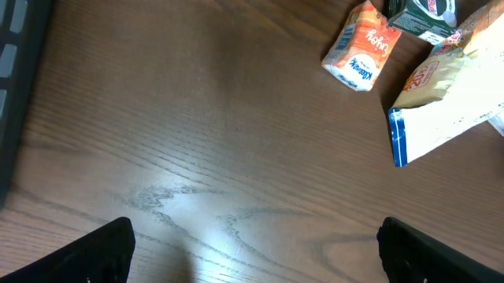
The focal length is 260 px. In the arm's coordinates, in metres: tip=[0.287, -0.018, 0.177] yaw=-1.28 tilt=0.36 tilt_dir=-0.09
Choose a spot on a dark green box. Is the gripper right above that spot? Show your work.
Dark green box: pixel (420, 16)
Spot straight below the gripper: (228, 152)
Offset right in the picture ~ 0.177 m
Offset up in the picture ~ 0.135 m
Picture right, in the arm's axes = (cos(yaw), sin(yaw)) = (cos(-1.28), sin(-1.28)) = (0.287, -0.958)
Picture up, in the arm's axes = (-sin(yaw), cos(yaw)) = (0.958, 0.287)
Move = offset right * picture right + offset up * picture up = 0.177 * (0.287, -0.958) + 0.135 * (0.958, 0.287) = (0.180, -0.131) m
Goal = tip + move = (0.287, -0.018) + (0.180, -0.131) = (0.467, -0.149) m
Distance to move = sqrt(0.180**2 + (-0.131)**2) = 0.223 m
Lined up (within 0.02 m)? 0.223 >= 0.02, so no
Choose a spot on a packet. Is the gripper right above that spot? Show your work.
Packet: pixel (356, 58)
Spot straight below the gripper: (228, 152)
Offset right in the picture ~ 0.121 m
Offset up in the picture ~ 0.096 m
Picture right, in the arm's axes = (cos(yaw), sin(yaw)) = (cos(-1.28), sin(-1.28)) = (0.287, -0.958)
Picture up, in the arm's axes = (-sin(yaw), cos(yaw)) = (0.958, 0.287)
Move = offset right * picture right + offset up * picture up = 0.121 * (0.287, -0.958) + 0.096 * (0.958, 0.287) = (0.127, -0.088) m
Goal = tip + move = (0.287, -0.018) + (0.127, -0.088) = (0.414, -0.106) m
Distance to move = sqrt(0.127**2 + (-0.088)**2) = 0.155 m
Lined up (within 0.02 m)? 0.155 >= 0.02, so no
